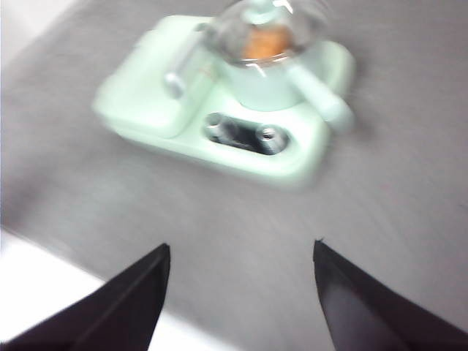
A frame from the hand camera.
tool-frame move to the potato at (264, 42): 3 cm to the right; 8 cm up; 38 cm forward.
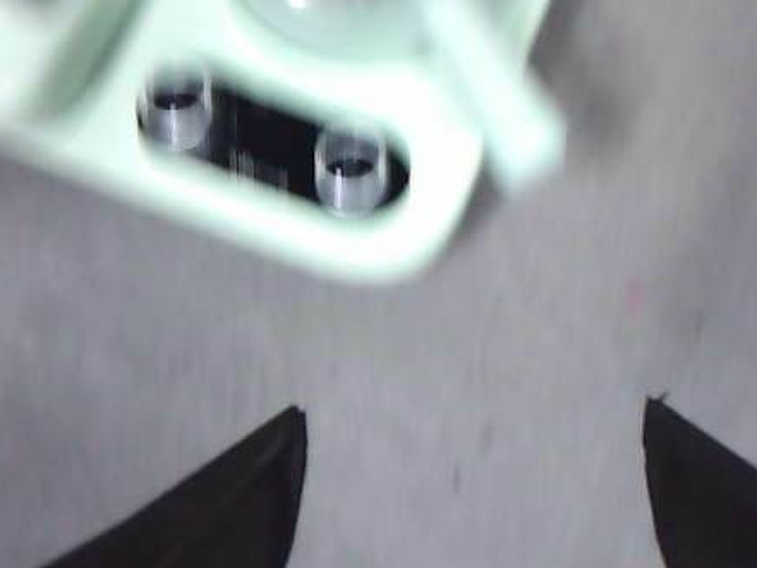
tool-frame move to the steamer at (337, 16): 5 cm to the left; 4 cm up; 22 cm forward.
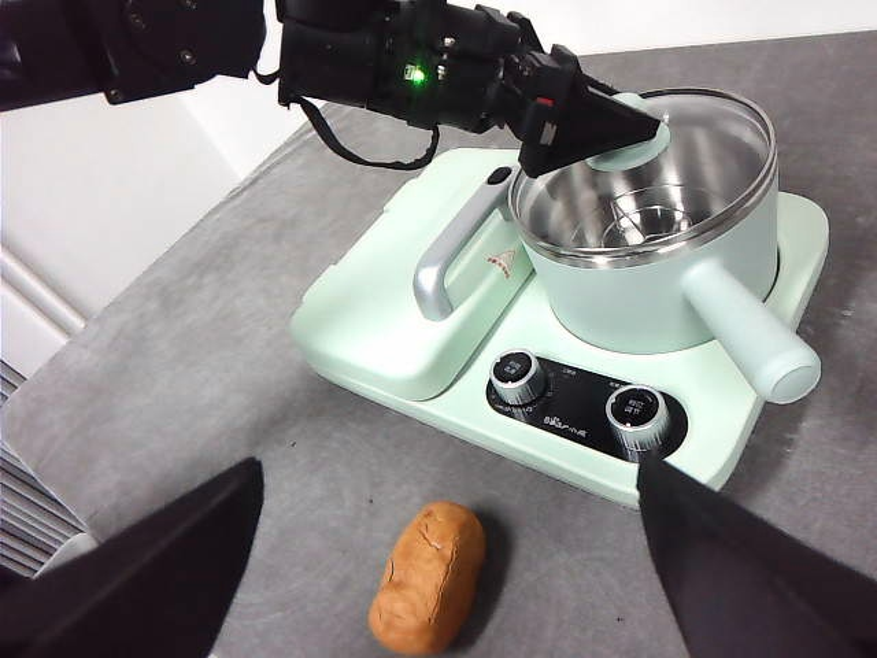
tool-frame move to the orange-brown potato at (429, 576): 1 cm to the left; 20 cm down; 18 cm forward.
